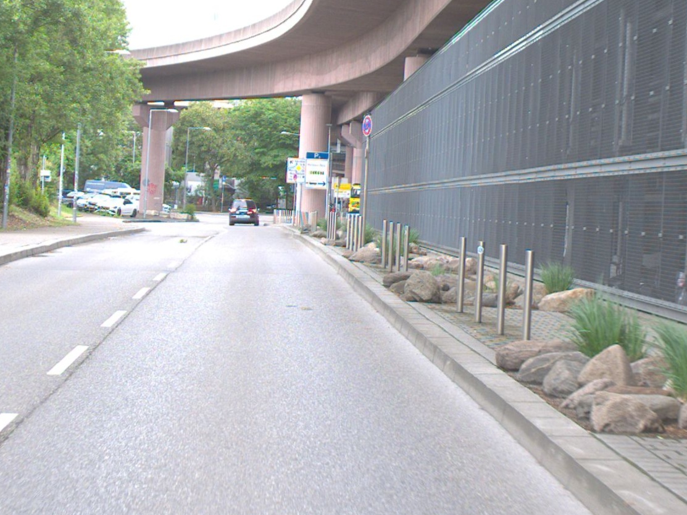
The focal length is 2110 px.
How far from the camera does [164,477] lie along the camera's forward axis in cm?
1150

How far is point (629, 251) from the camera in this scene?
29.9 metres

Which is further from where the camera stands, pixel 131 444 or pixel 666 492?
pixel 131 444

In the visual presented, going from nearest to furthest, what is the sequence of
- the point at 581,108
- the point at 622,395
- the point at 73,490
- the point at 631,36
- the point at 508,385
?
the point at 73,490, the point at 622,395, the point at 508,385, the point at 631,36, the point at 581,108

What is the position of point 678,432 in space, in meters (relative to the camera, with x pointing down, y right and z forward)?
(1.02, 1.96, 12.46)

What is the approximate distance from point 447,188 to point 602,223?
32253mm

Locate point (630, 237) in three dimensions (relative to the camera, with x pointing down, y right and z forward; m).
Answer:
(-0.29, 4.05, 30.02)

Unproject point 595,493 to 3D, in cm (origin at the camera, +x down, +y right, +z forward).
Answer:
(118, 127, 1072)

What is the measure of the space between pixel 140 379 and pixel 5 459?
5201 millimetres

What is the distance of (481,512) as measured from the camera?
10483 mm

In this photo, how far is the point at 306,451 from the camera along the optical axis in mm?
12750

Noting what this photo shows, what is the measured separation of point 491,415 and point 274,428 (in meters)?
1.89

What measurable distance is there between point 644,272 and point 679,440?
53.5 feet

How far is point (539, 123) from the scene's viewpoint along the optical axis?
136 feet

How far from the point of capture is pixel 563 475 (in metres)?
11.9

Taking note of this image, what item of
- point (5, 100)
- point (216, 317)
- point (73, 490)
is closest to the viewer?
point (73, 490)

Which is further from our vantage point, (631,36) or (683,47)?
(631,36)

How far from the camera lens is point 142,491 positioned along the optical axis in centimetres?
1093

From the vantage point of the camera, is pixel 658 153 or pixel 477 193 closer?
pixel 658 153

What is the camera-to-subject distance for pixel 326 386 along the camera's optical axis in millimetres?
17058

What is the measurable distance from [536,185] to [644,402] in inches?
1126

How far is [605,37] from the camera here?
33.2 metres

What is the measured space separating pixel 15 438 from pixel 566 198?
24.5 m
